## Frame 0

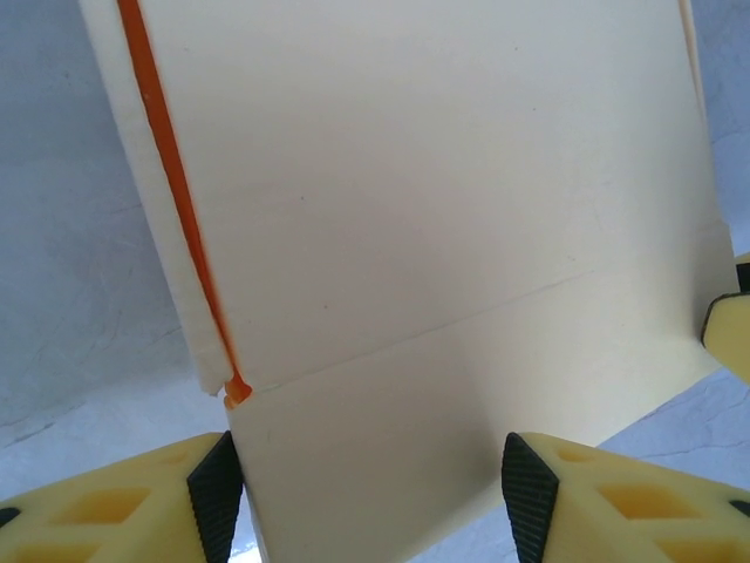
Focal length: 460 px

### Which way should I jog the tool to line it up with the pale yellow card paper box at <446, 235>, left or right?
right

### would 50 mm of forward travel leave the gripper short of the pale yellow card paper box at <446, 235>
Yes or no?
no

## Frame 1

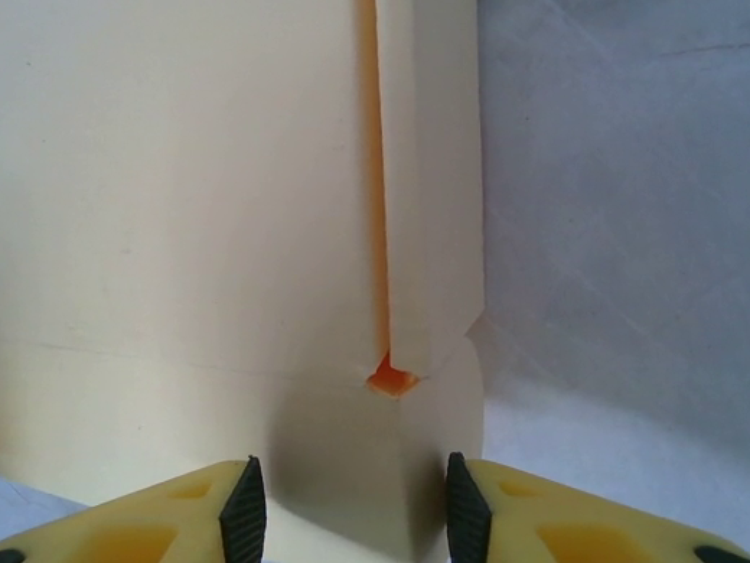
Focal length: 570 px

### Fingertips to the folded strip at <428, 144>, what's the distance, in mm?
56

